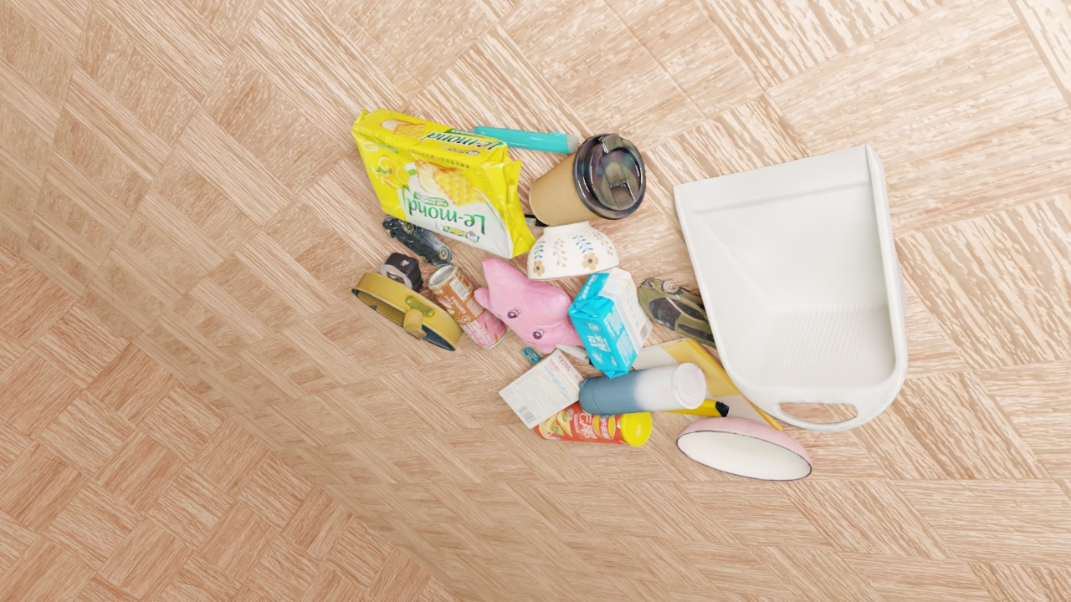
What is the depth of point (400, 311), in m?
1.154
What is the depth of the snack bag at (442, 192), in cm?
96.8
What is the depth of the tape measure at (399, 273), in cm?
125.5
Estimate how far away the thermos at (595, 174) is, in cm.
85.4
